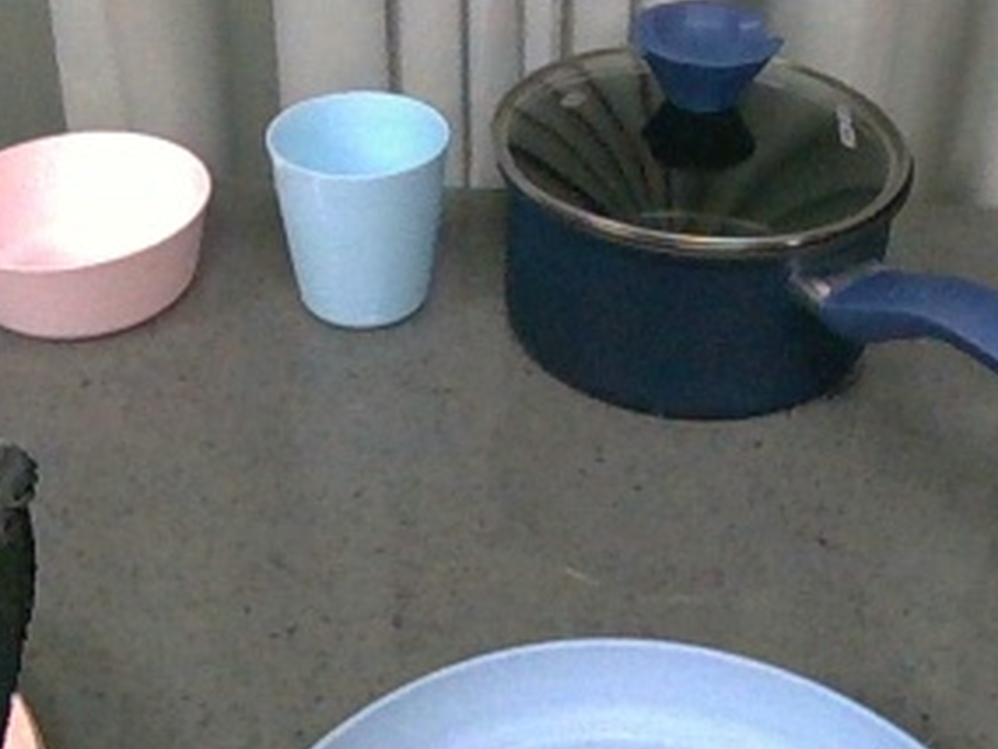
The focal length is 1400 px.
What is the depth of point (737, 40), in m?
0.559
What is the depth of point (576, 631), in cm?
45.7
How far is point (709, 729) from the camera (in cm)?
40.2
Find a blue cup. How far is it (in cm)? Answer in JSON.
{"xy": [348, 243], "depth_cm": 58.6}
